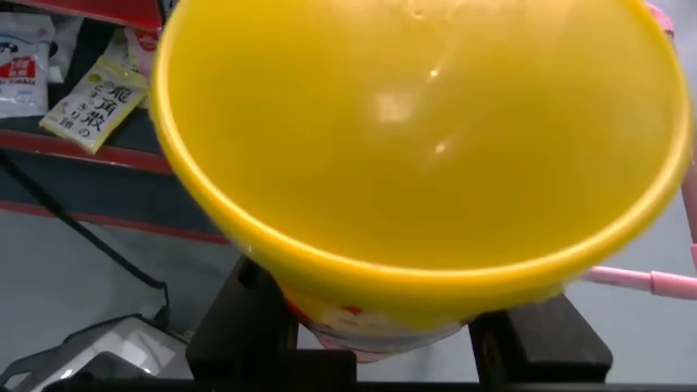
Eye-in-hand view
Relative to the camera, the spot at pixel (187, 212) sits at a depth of 1084 mm.
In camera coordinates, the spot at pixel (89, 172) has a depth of 1085 mm.
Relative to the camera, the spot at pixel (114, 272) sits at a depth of 1104 mm.
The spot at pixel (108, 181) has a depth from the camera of 1084 mm.
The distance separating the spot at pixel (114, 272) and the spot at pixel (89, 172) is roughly 318 mm.
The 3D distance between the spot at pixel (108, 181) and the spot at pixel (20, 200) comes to 248 mm.
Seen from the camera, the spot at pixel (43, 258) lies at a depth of 1091 mm.
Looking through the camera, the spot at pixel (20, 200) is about 1052 mm away.
